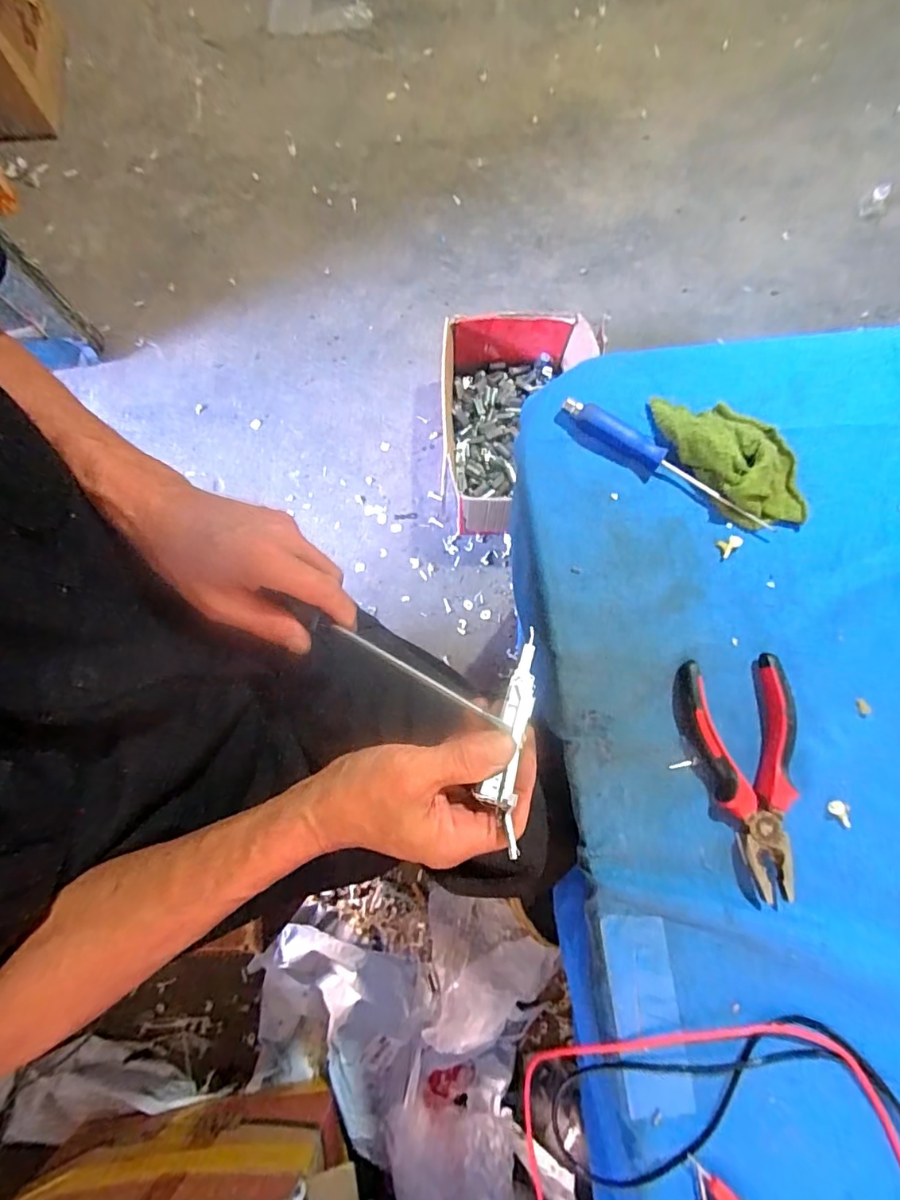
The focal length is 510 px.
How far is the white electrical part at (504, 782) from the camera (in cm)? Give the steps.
Endpoints: (532, 627), (508, 852)
True size ≈ 14.3 cm
Size in pixels = √((532 - 508)² + (852 - 627)²) = 226 px
Distance from the camera = focal length × true size / size in pixels = 510 × 14.3 / 226 = 32.3 cm
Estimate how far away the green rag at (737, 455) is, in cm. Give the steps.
Endpoints: (649, 400), (807, 512)
True size ≈ 15.4 cm
Size in pixels = √((807 - 649)² + (512 - 400)²) = 194 px
Distance from the camera = focal length × true size / size in pixels = 510 × 15.4 / 194 = 40.5 cm
